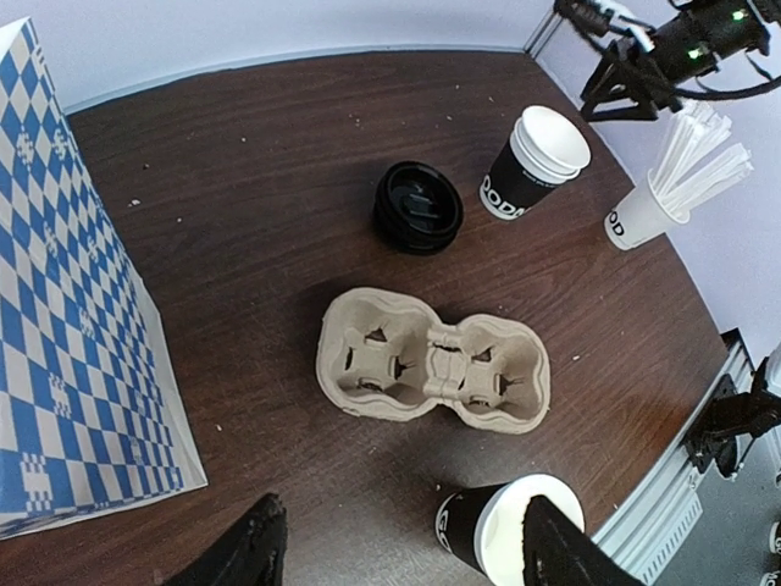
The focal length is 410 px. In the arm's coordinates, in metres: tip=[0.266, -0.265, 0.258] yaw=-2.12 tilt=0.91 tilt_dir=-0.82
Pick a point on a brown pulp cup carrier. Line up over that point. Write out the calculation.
Brown pulp cup carrier: pixel (392, 363)
Going straight down, the gripper lands at: (306, 490)
Offset right in the picture ≈ 0.069 m
Offset up in the picture ≈ 0.116 m
Picture right, in the arm's axes = (cos(yaw), sin(yaw)) = (cos(-2.12), sin(-2.12)) = (-0.522, -0.853)
Picture up, in the arm's axes = (-sin(yaw), cos(yaw)) = (0.853, -0.522)
Move = offset right × picture right + offset up × picture up = 0.069 × (-0.522, -0.853) + 0.116 × (0.853, -0.522) = (0.063, -0.119) m
Target = tip + move = (0.266, -0.265) + (0.063, -0.119) = (0.329, -0.384) m
Length of the move = √(0.063² + (-0.119)²) = 0.135 m
Lined up to begin with (within 0.02 m)? 0.135 ≥ 0.02, so no
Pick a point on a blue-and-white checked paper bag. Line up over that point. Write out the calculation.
Blue-and-white checked paper bag: pixel (95, 438)
Going straight down, the gripper lands at: (306, 490)
Offset right in the picture ≈ -0.089 m
Offset up in the picture ≈ 0.012 m
Picture right, in the arm's axes = (cos(yaw), sin(yaw)) = (cos(-2.12), sin(-2.12)) = (-0.522, -0.853)
Picture up, in the arm's axes = (-sin(yaw), cos(yaw)) = (0.853, -0.522)
Move = offset right × picture right + offset up × picture up = -0.089 × (-0.522, -0.853) + 0.012 × (0.853, -0.522) = (0.057, 0.070) m
Target = tip + move = (0.266, -0.265) + (0.057, 0.070) = (0.323, -0.195) m
Length of the move = √(0.057² + 0.070²) = 0.090 m
Lined up to begin with (within 0.02 m)? 0.090 ≥ 0.02, so no
